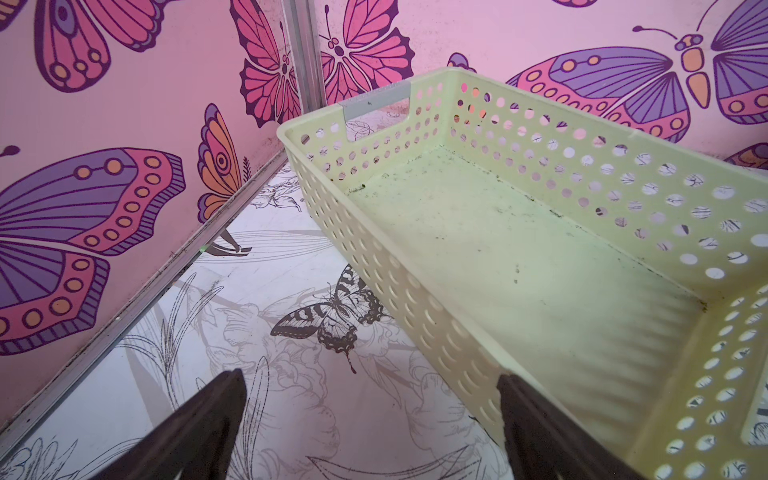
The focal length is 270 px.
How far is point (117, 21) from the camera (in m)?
0.21
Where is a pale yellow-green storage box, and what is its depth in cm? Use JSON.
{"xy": [558, 247], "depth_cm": 23.7}
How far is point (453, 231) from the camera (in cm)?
25.2
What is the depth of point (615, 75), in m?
0.32
